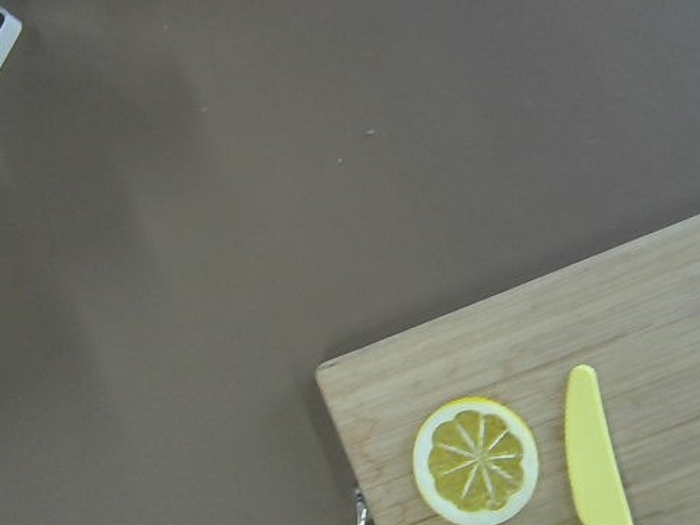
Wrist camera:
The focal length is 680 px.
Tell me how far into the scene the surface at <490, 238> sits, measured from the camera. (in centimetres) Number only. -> 34.8
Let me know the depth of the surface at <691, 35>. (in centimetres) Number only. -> 34.8
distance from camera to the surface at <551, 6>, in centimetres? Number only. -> 35.4
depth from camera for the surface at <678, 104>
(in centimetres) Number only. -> 34.6
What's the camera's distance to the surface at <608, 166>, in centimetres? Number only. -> 34.6
